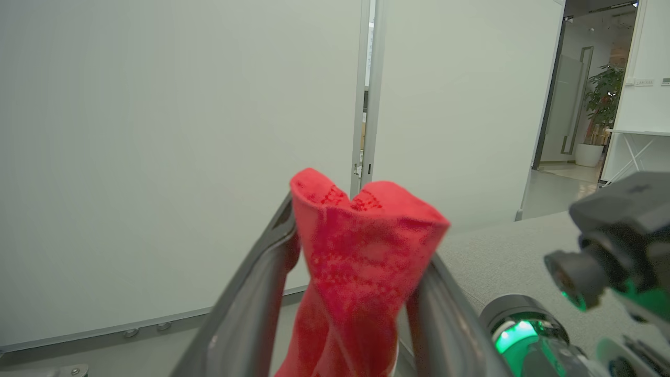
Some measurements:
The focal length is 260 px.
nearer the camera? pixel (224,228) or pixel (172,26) Pixel (172,26)
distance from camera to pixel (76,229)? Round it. 57 centimeters
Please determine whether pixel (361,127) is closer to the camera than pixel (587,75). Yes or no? Yes
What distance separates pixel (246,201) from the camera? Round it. 73 centimeters
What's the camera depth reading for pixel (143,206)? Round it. 62 centimeters
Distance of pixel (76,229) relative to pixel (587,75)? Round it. 605 centimeters
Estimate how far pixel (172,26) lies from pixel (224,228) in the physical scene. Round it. 51 centimeters
